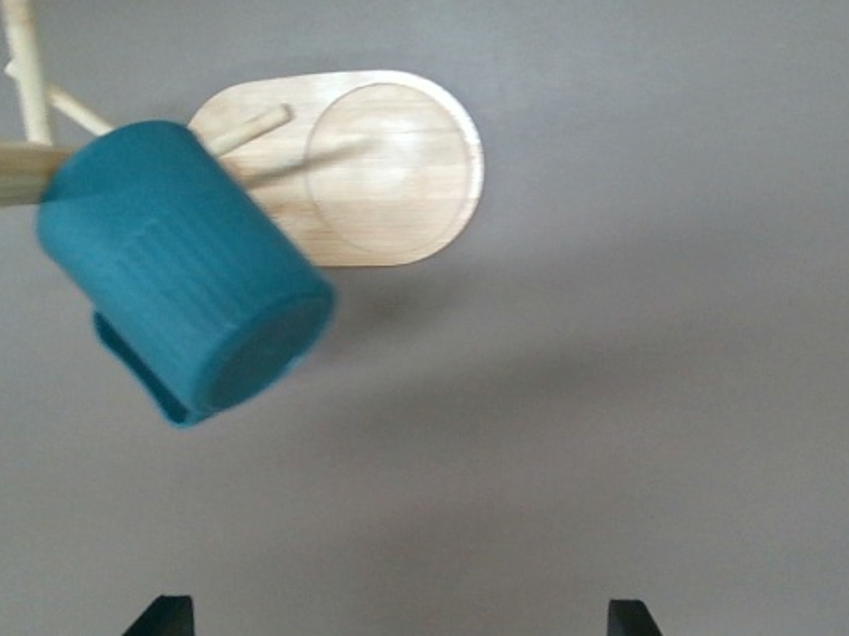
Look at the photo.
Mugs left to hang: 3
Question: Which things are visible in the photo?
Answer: The photo shows a teal mug, a wooden rack with pegs, a pale wooden board with rounded ends, and two dark gripper tips.

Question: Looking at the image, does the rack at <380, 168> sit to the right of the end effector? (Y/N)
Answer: N.

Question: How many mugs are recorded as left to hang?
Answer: There are 3 mugs left to hang.

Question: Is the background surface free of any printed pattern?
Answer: Yes, it is plain.

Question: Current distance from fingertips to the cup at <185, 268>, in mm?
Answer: Approx. 156 millimeters.

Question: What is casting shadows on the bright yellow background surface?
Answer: The surface is grey, not yellow.

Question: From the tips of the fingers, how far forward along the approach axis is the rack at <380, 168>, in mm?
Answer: Approx. 353 millimeters.

